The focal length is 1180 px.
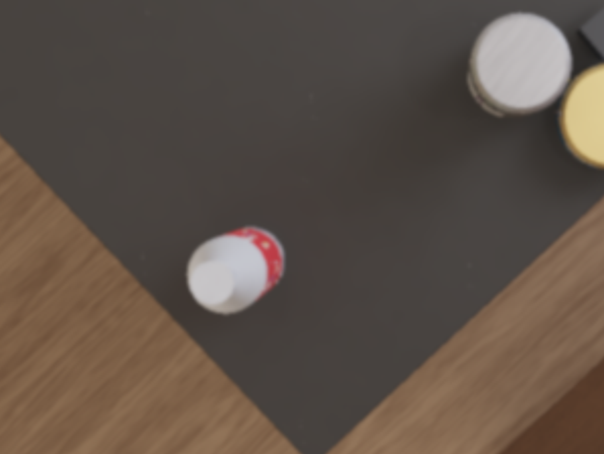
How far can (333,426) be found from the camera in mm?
1002

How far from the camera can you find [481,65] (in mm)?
862

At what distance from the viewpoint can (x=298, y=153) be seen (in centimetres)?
99.2

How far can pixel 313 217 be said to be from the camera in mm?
994

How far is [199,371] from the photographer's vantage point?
192.6 cm

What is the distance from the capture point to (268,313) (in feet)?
3.29

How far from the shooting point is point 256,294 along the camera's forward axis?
0.88 metres
